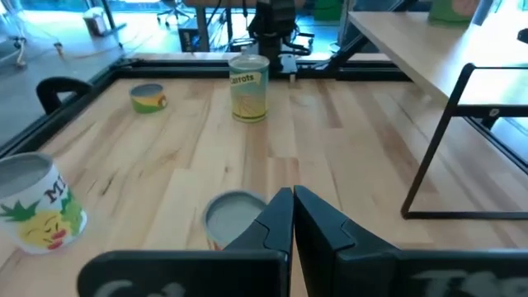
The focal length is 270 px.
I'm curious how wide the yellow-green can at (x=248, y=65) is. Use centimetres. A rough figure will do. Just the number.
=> 6
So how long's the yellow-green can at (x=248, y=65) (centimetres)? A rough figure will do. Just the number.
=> 11
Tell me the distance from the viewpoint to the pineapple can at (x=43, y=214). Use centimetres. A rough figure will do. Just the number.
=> 25
